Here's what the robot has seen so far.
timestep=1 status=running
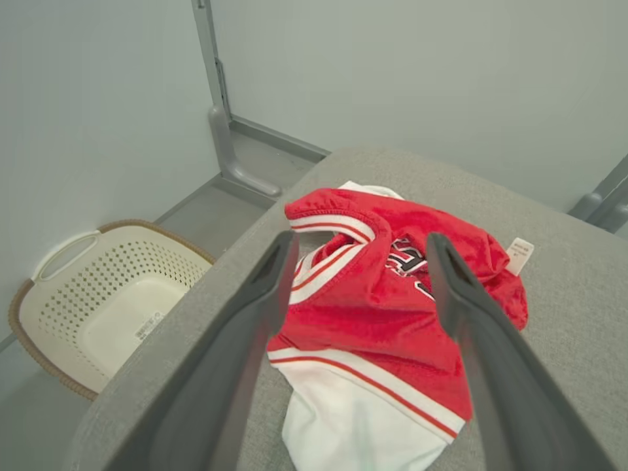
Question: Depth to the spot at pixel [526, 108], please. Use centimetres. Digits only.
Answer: 57.8

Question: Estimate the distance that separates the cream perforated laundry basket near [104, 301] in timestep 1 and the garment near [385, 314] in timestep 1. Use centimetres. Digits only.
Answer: 66.1

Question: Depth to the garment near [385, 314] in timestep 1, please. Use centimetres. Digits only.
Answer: 21.4

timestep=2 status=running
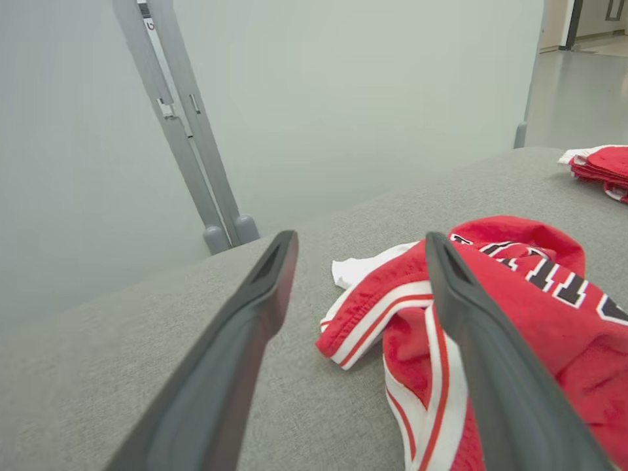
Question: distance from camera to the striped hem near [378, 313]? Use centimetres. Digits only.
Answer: 21.3

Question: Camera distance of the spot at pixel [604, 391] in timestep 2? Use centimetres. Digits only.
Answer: 13.2

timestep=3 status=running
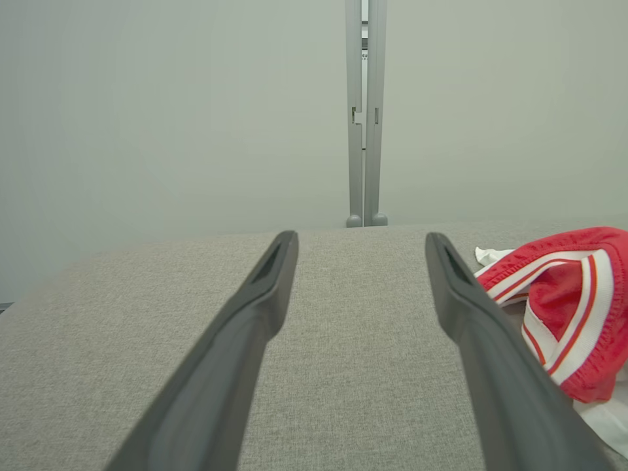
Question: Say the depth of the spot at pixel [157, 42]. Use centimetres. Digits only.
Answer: 63.5

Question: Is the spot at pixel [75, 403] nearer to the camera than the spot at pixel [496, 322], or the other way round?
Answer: spot at pixel [496, 322]

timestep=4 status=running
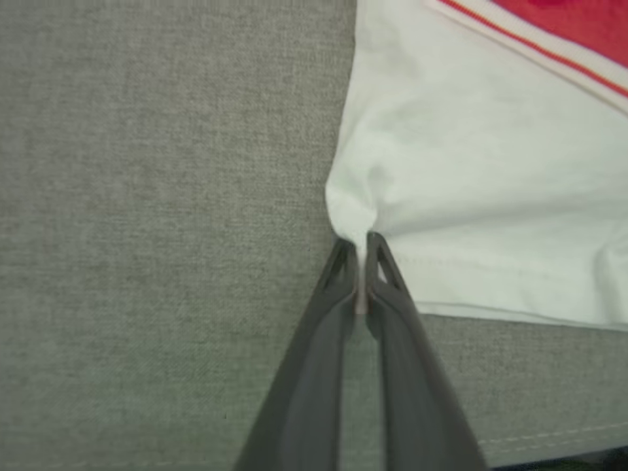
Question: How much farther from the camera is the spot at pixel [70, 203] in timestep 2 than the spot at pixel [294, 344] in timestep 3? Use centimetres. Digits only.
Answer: 31.0

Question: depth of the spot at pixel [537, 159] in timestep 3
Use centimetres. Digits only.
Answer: 75.7

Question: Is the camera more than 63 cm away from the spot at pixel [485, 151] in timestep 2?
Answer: Yes.

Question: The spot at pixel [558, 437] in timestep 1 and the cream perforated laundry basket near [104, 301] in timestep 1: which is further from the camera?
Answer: cream perforated laundry basket near [104, 301] in timestep 1

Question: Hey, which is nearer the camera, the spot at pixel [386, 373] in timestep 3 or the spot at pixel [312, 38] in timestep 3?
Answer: spot at pixel [386, 373] in timestep 3

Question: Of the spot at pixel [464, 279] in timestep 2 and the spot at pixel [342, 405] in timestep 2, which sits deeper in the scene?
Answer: spot at pixel [342, 405] in timestep 2

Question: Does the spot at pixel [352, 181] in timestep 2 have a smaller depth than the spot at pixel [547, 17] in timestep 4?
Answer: No.

